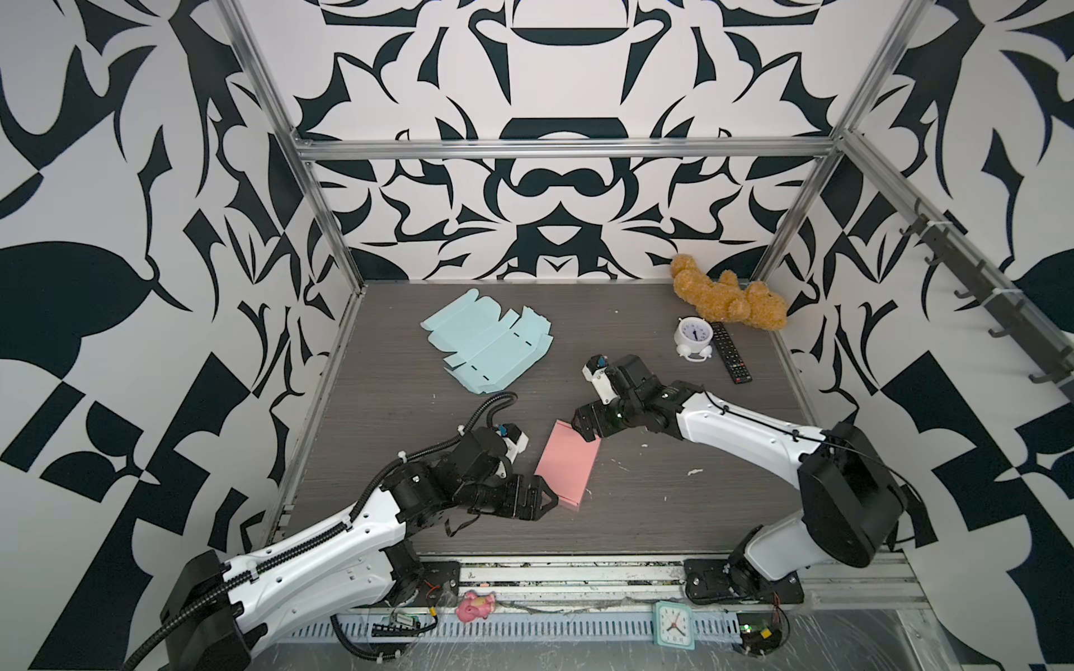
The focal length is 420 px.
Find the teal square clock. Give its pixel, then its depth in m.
(674, 621), 0.701 m
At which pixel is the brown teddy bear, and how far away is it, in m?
(724, 298), 1.088 m
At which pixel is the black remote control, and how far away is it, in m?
(739, 373), 1.038 m
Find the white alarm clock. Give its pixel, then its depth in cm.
(693, 334), 109.0 cm
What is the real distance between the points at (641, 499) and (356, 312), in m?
0.901
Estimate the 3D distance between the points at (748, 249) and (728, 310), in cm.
26.0
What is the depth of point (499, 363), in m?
1.057
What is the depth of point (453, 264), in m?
1.246
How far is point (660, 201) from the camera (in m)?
1.100
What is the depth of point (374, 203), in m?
1.077
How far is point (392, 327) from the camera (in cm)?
113.7
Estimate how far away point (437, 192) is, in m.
1.061
